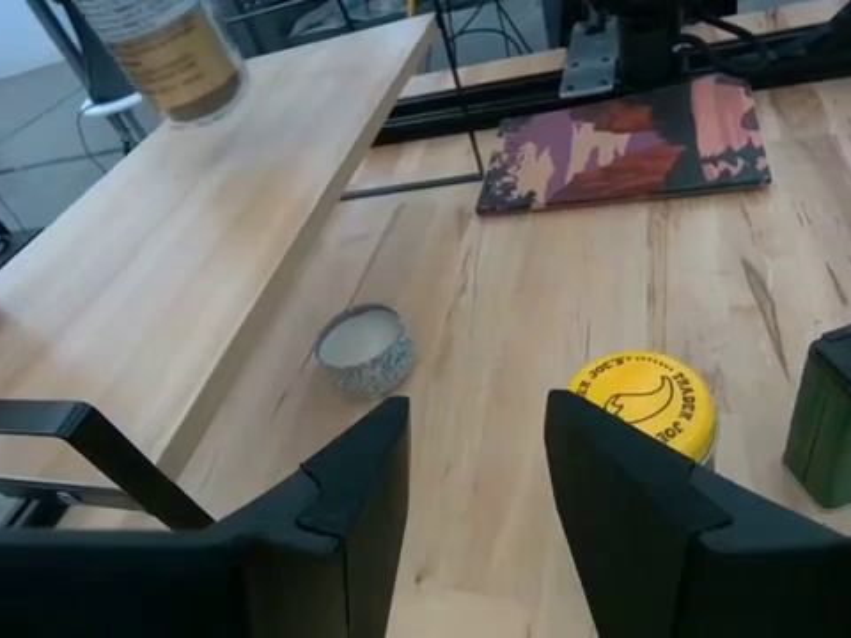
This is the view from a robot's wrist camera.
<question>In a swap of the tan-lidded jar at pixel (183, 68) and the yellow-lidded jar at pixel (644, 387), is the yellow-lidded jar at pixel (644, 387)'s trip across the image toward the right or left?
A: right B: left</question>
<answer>B</answer>
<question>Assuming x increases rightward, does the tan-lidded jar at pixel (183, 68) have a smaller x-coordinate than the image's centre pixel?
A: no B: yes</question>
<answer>B</answer>
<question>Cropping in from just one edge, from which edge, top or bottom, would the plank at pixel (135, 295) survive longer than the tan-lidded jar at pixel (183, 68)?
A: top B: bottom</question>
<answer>A</answer>
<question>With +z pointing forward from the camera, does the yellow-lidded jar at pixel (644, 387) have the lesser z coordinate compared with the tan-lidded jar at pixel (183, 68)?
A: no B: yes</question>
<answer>B</answer>
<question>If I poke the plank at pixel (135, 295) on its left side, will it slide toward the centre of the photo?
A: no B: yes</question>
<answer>B</answer>
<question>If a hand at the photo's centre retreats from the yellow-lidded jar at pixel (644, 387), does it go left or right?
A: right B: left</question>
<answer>B</answer>
